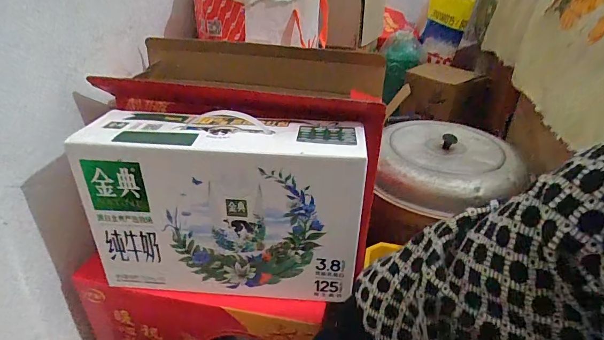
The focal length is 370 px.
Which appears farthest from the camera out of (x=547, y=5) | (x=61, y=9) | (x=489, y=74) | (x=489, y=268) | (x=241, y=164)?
(x=489, y=74)

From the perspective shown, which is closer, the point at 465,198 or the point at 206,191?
the point at 206,191

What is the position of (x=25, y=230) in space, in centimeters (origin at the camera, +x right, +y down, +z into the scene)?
(-34.7, 7.6, 46.1)

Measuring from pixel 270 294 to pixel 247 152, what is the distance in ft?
0.672

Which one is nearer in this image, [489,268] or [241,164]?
[489,268]

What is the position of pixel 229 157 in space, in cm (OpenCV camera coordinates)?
(-7.6, -1.3, 38.5)

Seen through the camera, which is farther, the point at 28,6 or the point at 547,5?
the point at 547,5

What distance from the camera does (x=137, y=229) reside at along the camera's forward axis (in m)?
0.444

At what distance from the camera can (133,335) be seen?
53.4cm

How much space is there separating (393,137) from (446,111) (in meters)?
0.364

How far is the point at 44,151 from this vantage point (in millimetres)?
462

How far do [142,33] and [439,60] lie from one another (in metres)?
0.965

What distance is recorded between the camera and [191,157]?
1.275 feet

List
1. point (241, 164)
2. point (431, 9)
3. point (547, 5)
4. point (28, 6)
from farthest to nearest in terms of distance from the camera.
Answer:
point (431, 9) → point (547, 5) → point (28, 6) → point (241, 164)

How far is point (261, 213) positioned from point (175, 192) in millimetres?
100

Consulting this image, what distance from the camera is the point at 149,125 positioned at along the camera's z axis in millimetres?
438

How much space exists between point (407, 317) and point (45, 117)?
0.479 metres

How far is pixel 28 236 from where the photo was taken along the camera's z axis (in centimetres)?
46.6

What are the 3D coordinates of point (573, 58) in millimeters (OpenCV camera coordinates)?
(529, -217, 714)

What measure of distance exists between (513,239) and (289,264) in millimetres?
274

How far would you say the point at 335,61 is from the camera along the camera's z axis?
1.781 feet

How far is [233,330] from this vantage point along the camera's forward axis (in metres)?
0.481

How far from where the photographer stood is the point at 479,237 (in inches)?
10.34
